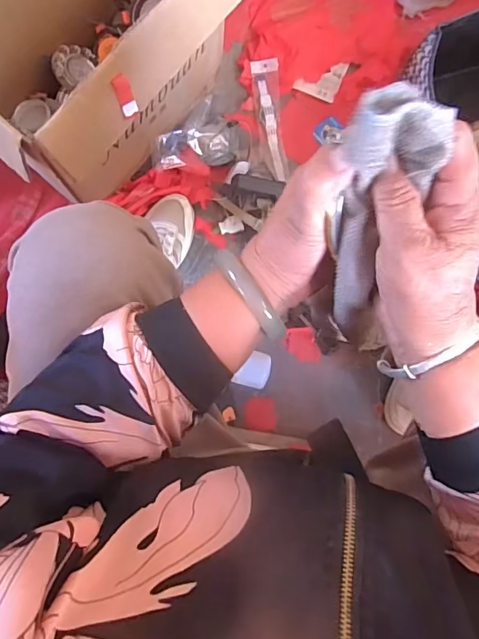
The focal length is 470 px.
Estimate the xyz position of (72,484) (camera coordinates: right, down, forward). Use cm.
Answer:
(-9.6, 9.2, 27.2)

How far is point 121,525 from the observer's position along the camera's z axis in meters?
0.24

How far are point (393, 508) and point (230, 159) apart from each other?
666 millimetres

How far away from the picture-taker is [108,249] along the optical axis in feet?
1.13

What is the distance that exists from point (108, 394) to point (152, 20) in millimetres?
444

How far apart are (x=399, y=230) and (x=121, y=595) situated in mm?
213

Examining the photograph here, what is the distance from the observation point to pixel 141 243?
1.251 feet

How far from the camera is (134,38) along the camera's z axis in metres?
0.50

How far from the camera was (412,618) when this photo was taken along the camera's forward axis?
220mm

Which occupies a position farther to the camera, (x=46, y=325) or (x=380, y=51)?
(x=380, y=51)

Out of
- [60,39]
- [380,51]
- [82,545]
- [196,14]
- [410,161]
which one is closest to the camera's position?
[82,545]

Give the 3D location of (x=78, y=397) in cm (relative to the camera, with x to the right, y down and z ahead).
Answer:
(-10.3, 4.8, 29.9)

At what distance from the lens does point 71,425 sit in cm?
29.3

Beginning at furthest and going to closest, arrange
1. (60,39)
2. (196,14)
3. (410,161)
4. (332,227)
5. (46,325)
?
(60,39)
(196,14)
(46,325)
(332,227)
(410,161)

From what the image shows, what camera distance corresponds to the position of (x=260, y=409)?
0.82 m

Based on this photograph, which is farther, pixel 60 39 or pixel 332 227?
pixel 60 39

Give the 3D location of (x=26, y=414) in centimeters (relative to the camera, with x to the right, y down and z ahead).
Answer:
(-13.3, 5.8, 29.1)

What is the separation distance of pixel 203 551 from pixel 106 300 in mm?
186

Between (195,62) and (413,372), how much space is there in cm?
60.0

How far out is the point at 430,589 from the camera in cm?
23.1

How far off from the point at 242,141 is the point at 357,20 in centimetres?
31.8

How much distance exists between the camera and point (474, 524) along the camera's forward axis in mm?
296

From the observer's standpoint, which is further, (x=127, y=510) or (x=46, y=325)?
(x=46, y=325)
